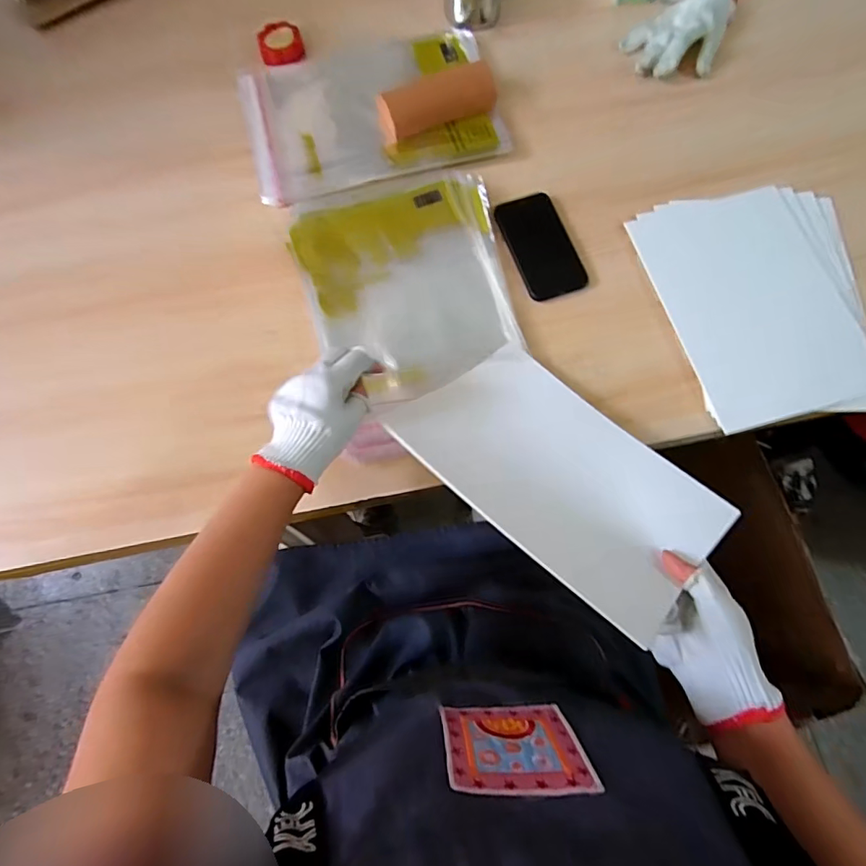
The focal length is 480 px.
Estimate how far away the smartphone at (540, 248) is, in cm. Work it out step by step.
Opposite edges: (518, 198), (563, 295)
Physical size parallel to the image plane: about 13.4 cm
Size in the image = sqrt((563 - 518)^2 + (295 - 198)^2) = 107 px
Distance = focal length * physical size / size in the image = 480 * 13.4 / 107 = 60.1 cm
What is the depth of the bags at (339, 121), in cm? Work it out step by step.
Opposite edges: (257, 179), (501, 120)
Physical size parallel to the image plane: about 35.0 cm
Size in the image = sqrt((501 - 257)^2 + (179 - 120)^2) = 251 px
Distance = focal length * physical size / size in the image = 480 * 35.0 / 251 = 66.9 cm
